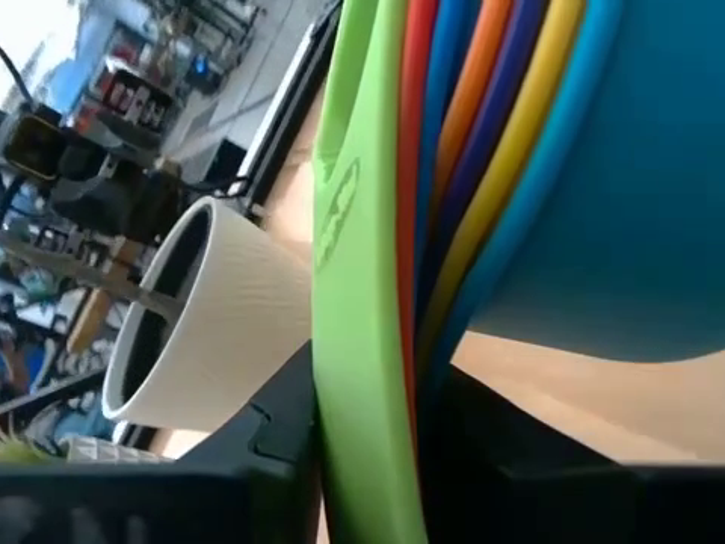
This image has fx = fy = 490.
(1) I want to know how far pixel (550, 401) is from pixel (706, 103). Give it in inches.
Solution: My estimate is 6.9 inches.
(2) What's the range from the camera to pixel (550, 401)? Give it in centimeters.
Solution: I'd say 22.0 centimeters.
